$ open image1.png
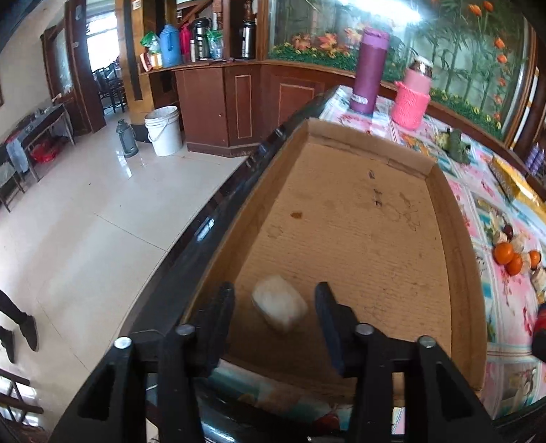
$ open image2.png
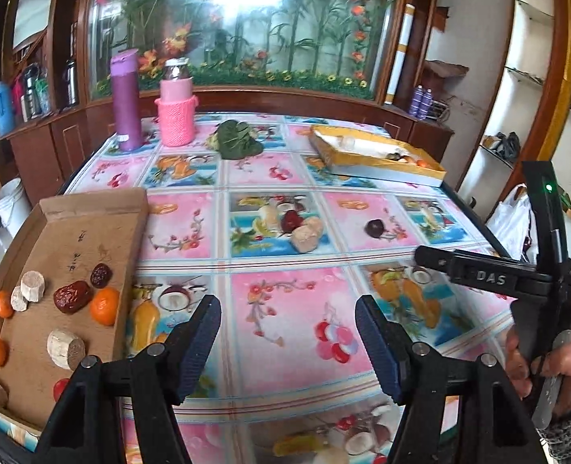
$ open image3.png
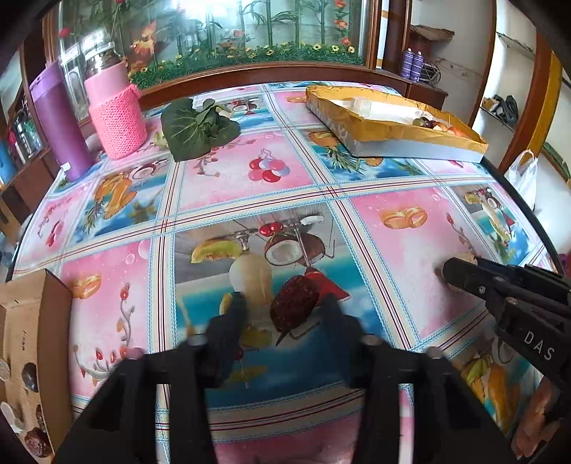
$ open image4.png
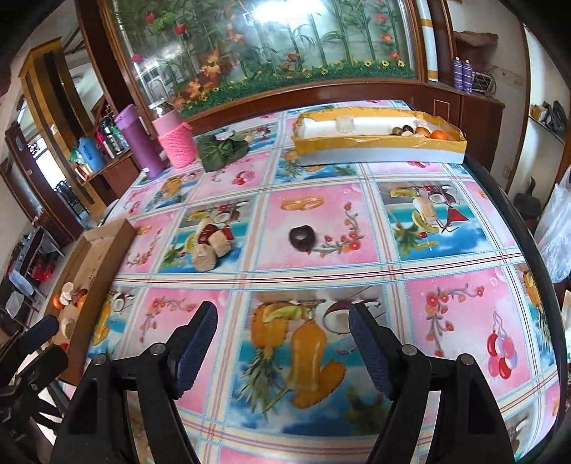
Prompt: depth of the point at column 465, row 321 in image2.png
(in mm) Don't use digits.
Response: two hundred thirty-one millimetres

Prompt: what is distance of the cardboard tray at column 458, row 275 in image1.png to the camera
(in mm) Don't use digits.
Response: one hundred forty-nine millimetres

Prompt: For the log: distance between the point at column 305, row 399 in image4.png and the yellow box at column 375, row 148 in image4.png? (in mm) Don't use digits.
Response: three hundred eighteen millimetres

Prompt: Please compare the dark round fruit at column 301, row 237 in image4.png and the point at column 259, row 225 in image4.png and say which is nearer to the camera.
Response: the dark round fruit at column 301, row 237 in image4.png

